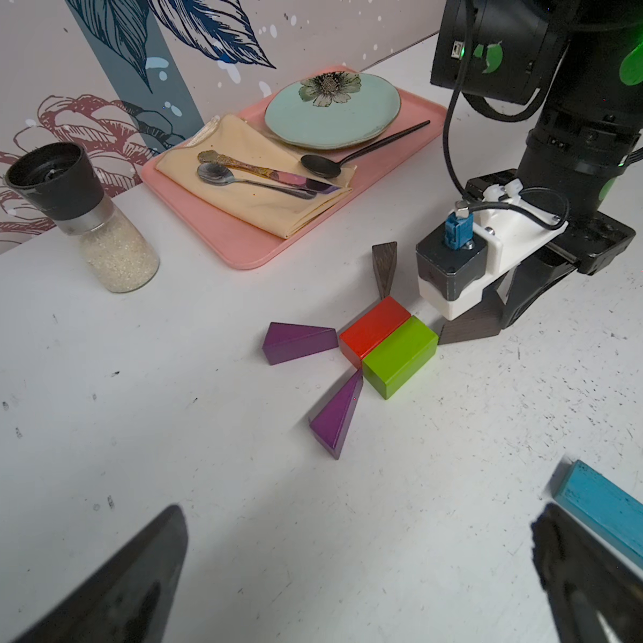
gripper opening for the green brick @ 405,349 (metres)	0.036
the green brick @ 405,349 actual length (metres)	0.065
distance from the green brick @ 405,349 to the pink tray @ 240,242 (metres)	0.235
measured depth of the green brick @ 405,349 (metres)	0.296
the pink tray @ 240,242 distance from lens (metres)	0.415
